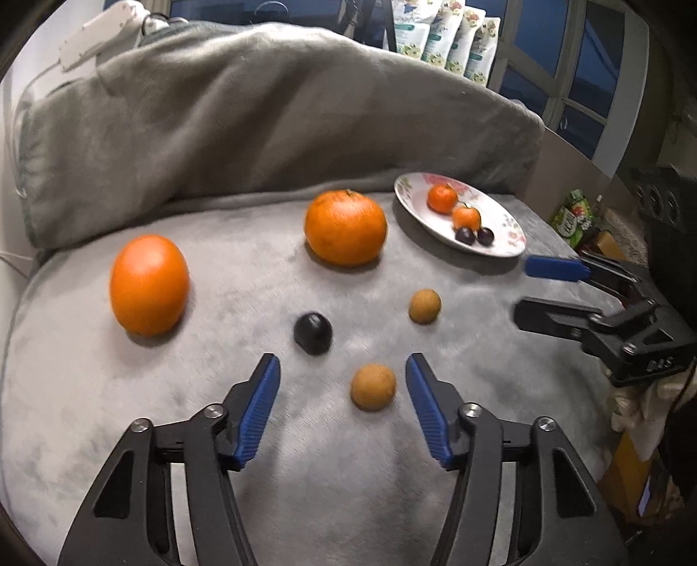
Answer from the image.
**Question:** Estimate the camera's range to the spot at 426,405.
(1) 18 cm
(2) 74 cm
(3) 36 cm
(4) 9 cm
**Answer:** 4

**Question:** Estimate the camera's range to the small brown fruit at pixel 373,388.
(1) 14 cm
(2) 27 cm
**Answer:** 1

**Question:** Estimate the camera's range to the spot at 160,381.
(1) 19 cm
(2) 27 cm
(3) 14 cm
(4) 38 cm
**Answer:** 3

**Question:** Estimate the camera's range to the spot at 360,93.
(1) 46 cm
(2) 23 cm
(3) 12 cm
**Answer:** 2

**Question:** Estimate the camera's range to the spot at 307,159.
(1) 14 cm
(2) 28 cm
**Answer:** 2

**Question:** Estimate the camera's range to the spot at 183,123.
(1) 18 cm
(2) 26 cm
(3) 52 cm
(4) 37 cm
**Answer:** 1

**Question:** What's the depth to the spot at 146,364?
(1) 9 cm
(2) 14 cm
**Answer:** 2

